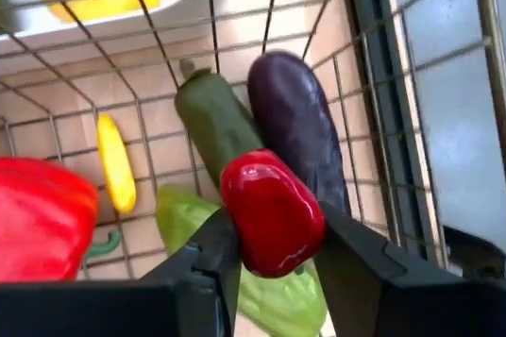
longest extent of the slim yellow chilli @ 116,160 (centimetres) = 6.8
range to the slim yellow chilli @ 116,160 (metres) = 0.194
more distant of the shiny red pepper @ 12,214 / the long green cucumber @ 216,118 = long green cucumber
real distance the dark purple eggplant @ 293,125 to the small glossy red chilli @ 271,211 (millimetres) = 98
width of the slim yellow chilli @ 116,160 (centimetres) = 1.6
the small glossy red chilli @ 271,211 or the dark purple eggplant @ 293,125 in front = small glossy red chilli
